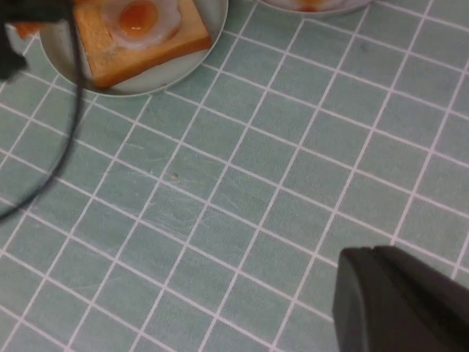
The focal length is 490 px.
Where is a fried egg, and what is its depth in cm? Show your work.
Position in the image: (139, 15)
Endpoints: (109, 30), (178, 5)
Span in the image = √((178 − 109)² + (30 − 5)²) = 73 px
Physical span ≈ 6.9 cm
Distance from the camera = focal length × physical span / span in the image = 490 × 6.9 / 73 = 46.3 cm
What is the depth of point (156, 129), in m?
0.452
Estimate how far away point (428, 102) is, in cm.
41.8
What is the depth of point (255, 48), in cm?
46.2
